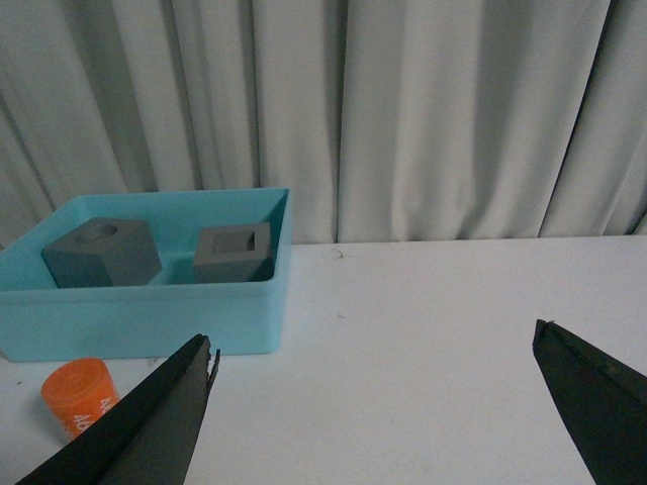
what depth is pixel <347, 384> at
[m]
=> 0.404m
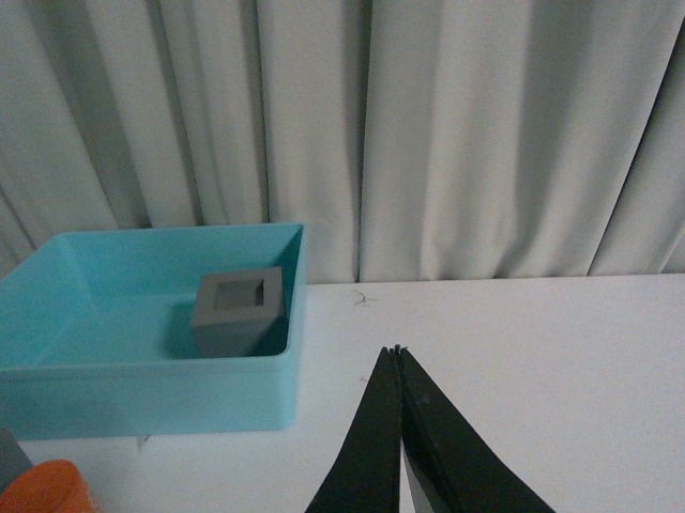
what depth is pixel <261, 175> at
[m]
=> 0.511m
